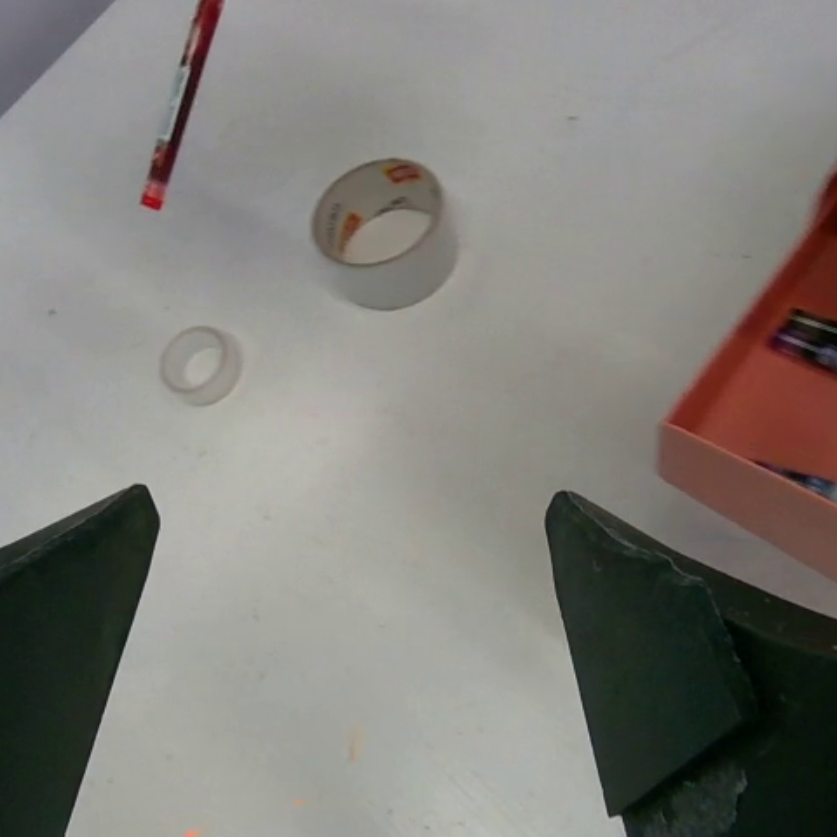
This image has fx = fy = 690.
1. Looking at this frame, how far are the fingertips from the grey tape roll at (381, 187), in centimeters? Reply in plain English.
From the fingertips, the distance to the grey tape roll at (381, 187) comes to 34 cm.
